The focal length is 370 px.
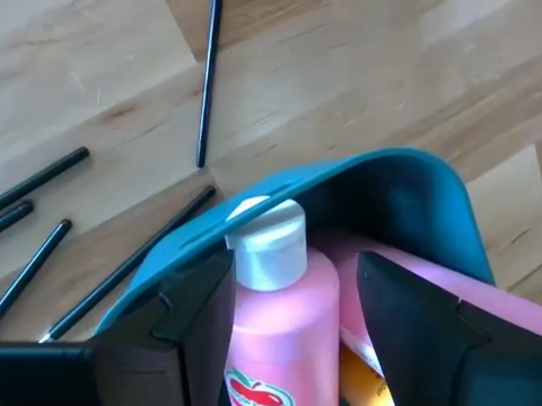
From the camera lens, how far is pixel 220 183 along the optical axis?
185 millimetres

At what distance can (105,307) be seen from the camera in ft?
0.588

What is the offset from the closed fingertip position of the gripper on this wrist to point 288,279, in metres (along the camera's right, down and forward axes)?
(-0.002, 0.005, 0.009)

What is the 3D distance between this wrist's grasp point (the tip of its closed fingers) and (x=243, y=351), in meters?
0.033

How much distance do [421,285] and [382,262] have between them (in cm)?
1.5

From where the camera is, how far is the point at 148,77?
165mm

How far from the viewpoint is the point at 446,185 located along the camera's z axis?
131mm

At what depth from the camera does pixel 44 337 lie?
174 mm

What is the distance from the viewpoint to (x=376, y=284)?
0.286 feet

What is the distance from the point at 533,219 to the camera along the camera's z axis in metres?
0.256

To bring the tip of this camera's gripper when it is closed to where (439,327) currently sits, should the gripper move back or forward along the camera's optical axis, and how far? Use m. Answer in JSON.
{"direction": "back", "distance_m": 0.047}

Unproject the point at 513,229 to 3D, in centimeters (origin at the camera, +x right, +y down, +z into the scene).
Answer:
(16.6, 1.8, 25.2)

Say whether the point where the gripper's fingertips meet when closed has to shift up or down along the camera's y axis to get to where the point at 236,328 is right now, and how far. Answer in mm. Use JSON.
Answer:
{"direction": "down", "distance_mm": 20}

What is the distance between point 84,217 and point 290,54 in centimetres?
12.7

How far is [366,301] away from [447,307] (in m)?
0.027

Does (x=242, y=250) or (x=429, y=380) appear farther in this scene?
(x=242, y=250)

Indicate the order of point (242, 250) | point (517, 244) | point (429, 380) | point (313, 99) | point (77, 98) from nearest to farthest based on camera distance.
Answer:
point (429, 380) < point (242, 250) < point (77, 98) < point (313, 99) < point (517, 244)

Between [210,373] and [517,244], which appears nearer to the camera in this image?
[210,373]

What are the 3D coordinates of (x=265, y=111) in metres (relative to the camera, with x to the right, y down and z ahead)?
(-0.003, -0.046, 0.184)

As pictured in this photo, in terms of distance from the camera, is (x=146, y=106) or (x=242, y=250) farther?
(x=146, y=106)

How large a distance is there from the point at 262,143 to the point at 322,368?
109 mm

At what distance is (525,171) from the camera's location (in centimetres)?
24.4

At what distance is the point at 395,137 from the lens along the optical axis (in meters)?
0.210

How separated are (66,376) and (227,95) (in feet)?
0.521

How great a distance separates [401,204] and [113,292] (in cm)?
14.4

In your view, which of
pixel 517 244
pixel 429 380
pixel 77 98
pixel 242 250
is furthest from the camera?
pixel 517 244

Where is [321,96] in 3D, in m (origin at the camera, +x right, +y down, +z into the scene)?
(0.026, -0.055, 0.191)
